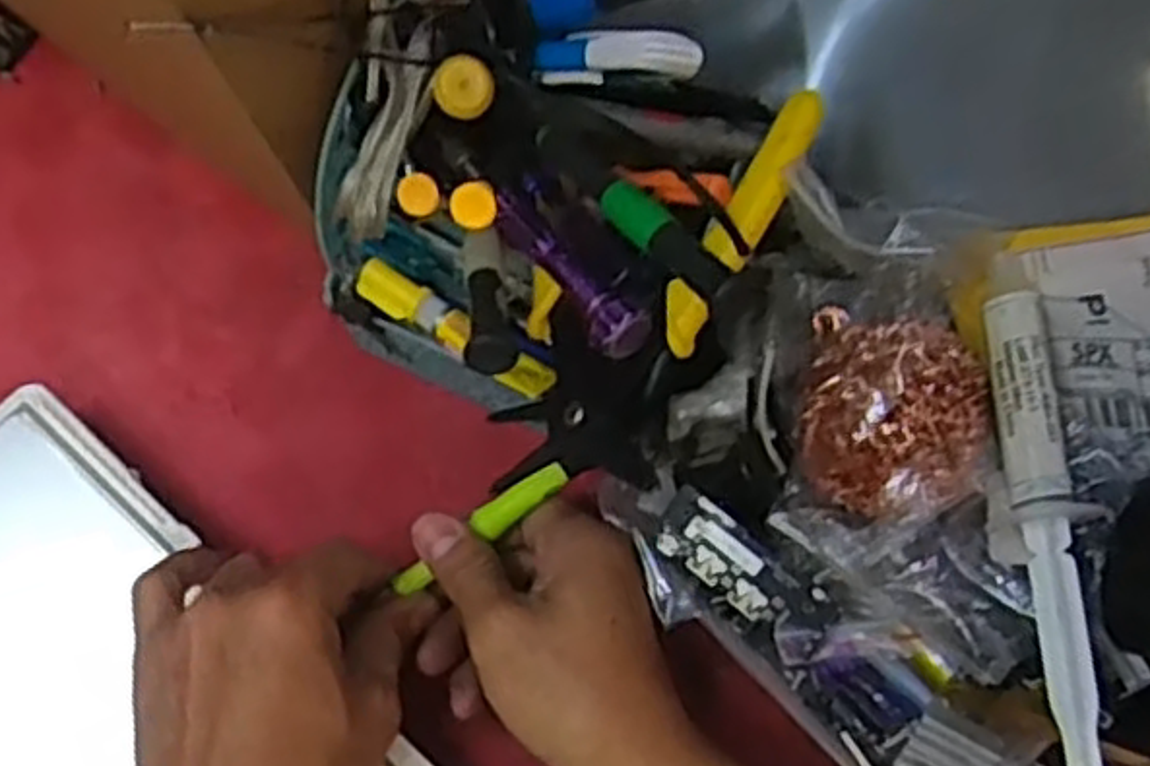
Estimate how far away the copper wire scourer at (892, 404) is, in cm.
37.3
